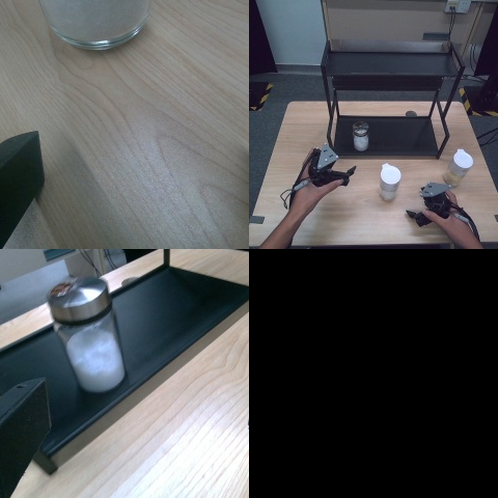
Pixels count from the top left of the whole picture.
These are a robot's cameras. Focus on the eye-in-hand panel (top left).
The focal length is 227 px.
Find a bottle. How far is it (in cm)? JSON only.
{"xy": [95, 23], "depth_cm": 9.7}
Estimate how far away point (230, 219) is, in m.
0.082
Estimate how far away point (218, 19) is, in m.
0.129
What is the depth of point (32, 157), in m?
0.070
